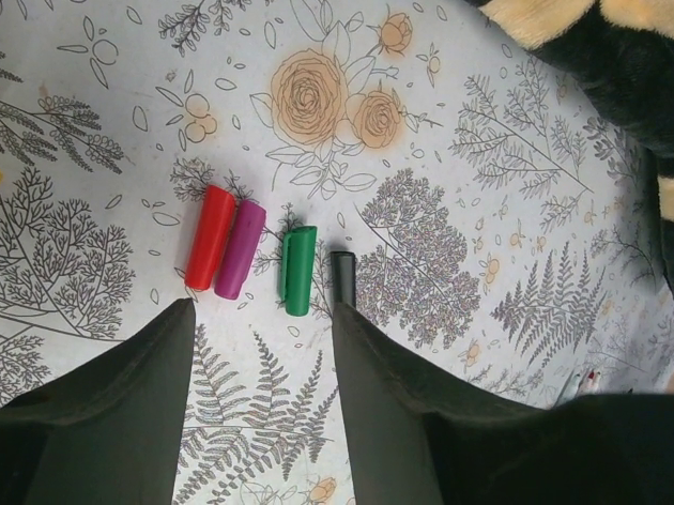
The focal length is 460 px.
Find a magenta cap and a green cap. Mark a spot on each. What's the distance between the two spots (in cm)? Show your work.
Magenta cap: pixel (249, 215), depth: about 18.7 cm
Green cap: pixel (297, 264), depth: about 20.6 cm
Gap in the image plane: about 2.9 cm
Depth gap = 20.6 - 18.7 = 1.9 cm
Straight-line distance = sqrt(gap in the image plane^2 + depth gap^2) = sqrt(2.9^2 + 1.9^2) = 3.5 cm
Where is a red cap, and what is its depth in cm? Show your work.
Position in the image: (218, 205)
Edge pixels: (197, 289), (223, 189)
Apparent size = sqrt((223 - 197)^2 + (289 - 189)^2) = 103 px
Real size: about 4.1 cm
Depth = focal length * real size / apparent size = 460 * 4.1 / 103 = 18.3 cm
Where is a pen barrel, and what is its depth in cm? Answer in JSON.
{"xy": [341, 258], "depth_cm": 22.0}
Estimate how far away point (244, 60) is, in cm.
17.9
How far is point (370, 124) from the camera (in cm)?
21.8
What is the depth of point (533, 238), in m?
0.311
